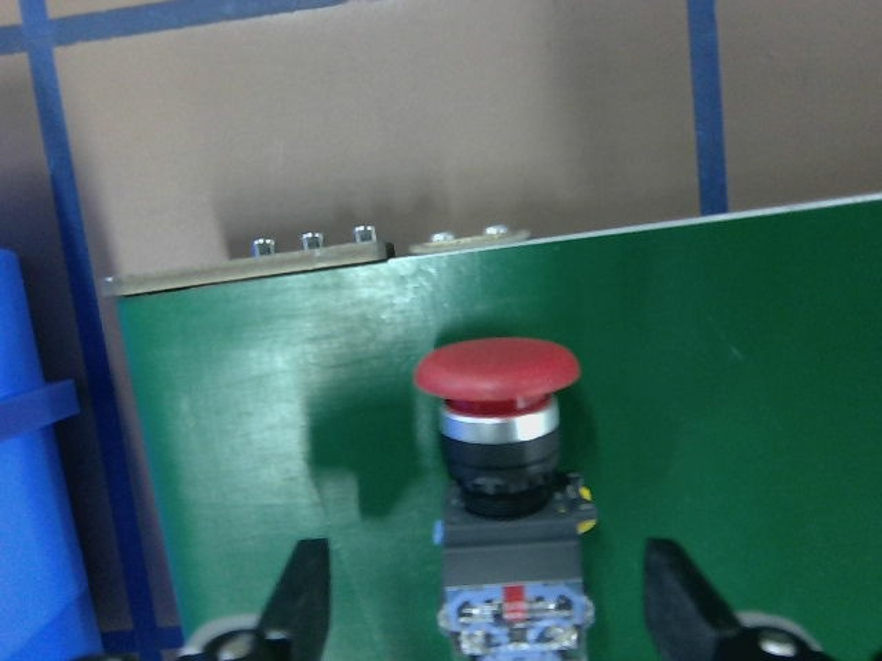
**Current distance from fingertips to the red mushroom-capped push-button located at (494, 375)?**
47 mm

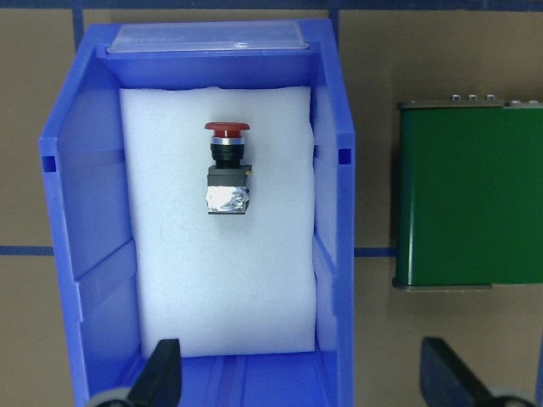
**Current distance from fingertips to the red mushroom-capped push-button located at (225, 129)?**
210 mm

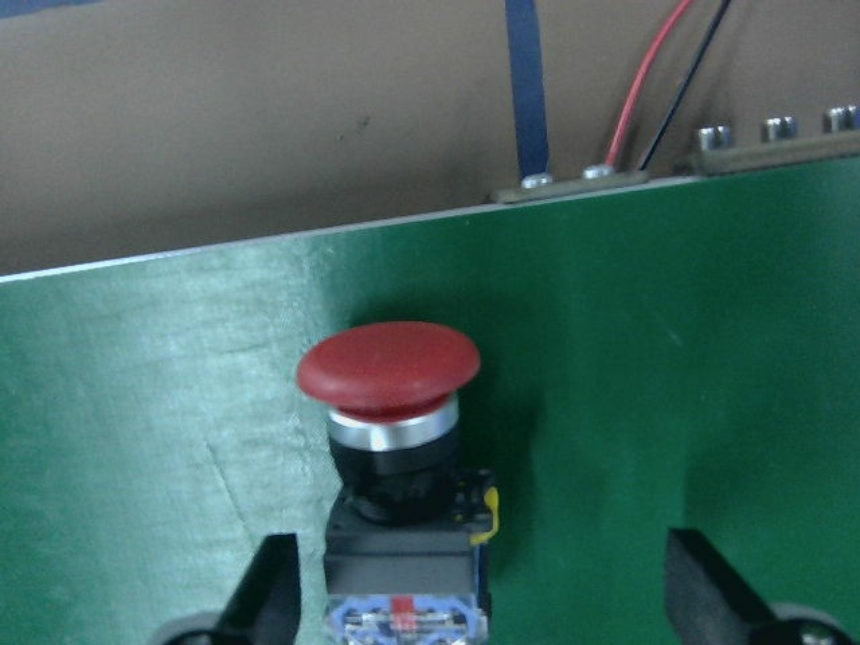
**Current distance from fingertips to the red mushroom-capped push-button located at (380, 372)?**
60 mm

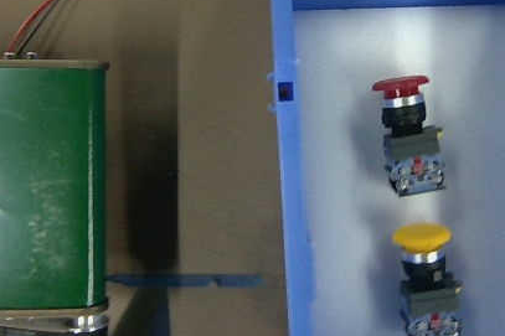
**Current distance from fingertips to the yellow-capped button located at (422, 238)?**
235 mm

